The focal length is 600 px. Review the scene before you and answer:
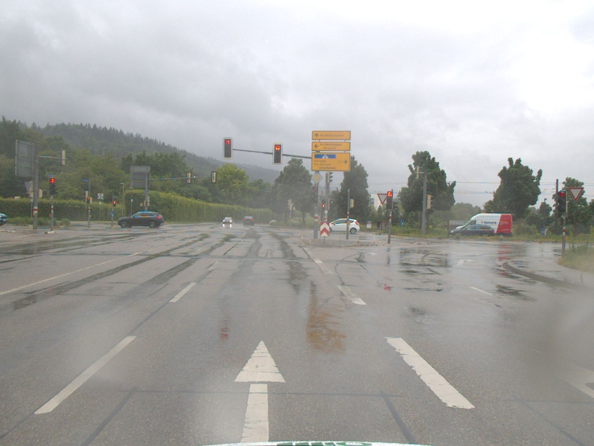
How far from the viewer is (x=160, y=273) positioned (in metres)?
15.3

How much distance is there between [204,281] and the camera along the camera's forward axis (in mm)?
13904

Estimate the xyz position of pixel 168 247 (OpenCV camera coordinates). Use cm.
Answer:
(-554, 101, 2582)

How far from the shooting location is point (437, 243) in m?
41.8

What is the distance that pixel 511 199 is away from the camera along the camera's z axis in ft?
227

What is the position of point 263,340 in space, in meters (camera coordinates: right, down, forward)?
(-0.42, 1.39, 7.47)

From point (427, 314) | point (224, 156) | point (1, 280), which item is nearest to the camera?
point (427, 314)

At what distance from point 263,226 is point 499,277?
76.9 feet

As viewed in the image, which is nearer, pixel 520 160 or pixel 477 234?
pixel 477 234

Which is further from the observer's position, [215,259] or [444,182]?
[444,182]

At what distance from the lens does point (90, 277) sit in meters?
14.1

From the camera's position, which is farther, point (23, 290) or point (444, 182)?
point (444, 182)

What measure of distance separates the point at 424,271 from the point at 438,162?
188 feet

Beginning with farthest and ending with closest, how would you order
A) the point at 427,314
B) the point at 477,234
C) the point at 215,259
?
the point at 477,234, the point at 215,259, the point at 427,314

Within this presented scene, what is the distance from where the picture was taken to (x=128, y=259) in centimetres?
1901

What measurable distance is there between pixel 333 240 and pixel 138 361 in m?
30.0

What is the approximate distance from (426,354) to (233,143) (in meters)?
34.0

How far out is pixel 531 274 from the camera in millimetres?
19960

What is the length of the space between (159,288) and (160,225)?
5027 centimetres

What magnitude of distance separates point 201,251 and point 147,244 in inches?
216

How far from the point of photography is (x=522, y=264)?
76.4ft

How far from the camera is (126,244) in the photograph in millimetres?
28511

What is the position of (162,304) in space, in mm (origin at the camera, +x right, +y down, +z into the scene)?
(-2261, 1304, 10063)
